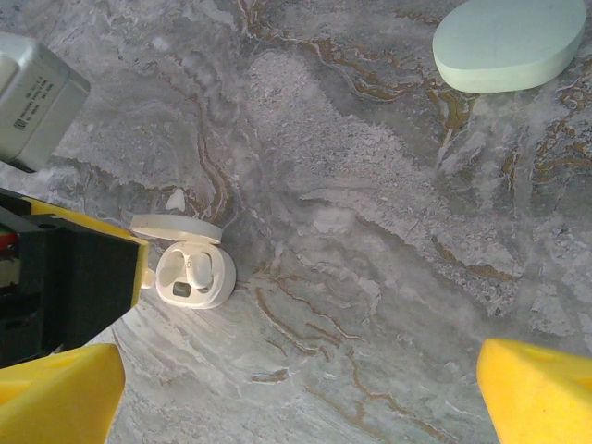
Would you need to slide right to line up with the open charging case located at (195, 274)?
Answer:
no
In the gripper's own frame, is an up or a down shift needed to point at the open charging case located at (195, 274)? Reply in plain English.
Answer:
To aim directly at the open charging case located at (195, 274), the end effector must shift, in its own frame, down.
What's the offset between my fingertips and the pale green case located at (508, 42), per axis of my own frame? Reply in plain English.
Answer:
The fingertips need to go 9.1 cm to the right, 7.7 cm up and 10.4 cm forward.
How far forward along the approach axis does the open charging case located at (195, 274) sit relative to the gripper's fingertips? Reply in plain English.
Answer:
About 11.0 cm along the axis.
